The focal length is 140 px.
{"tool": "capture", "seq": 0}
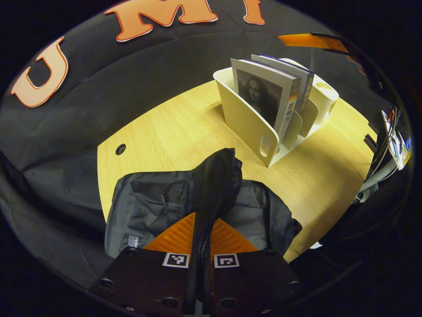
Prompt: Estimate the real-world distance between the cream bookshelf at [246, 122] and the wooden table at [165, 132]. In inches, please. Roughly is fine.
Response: 12 inches

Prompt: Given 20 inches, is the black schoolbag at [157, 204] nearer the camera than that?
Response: yes

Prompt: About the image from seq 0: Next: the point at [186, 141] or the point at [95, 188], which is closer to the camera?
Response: the point at [186, 141]

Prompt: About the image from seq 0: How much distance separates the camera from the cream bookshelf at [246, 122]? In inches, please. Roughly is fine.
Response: 12 inches

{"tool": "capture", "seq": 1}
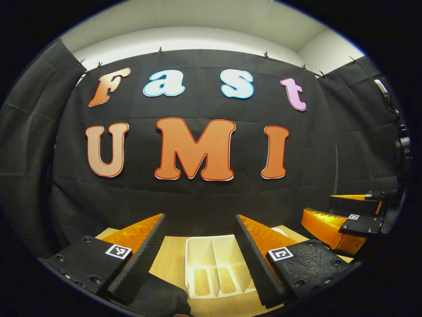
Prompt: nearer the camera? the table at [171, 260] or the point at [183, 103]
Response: the table at [171, 260]

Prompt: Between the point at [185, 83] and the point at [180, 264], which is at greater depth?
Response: the point at [185, 83]

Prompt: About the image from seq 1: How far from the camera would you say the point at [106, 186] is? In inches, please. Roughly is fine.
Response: 23 inches

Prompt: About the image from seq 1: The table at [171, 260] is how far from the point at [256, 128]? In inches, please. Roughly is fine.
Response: 31 inches

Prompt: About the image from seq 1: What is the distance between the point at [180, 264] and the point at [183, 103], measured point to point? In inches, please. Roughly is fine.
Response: 32 inches

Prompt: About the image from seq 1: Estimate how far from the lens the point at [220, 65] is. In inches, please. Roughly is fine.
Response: 24 inches

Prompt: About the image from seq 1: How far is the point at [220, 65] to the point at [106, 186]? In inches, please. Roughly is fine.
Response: 38 inches

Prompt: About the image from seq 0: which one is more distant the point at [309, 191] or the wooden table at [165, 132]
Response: the wooden table at [165, 132]

